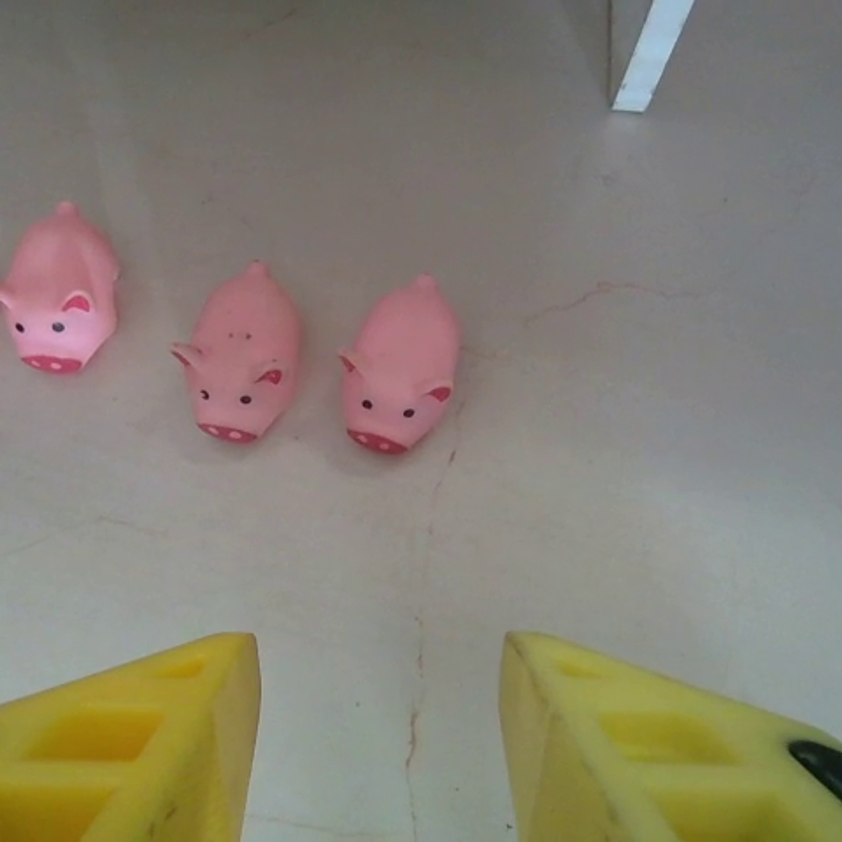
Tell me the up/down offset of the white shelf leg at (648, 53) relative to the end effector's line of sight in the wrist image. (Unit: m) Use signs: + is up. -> 0.079
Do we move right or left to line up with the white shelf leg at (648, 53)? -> right
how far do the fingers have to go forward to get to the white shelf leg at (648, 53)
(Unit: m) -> 0.180
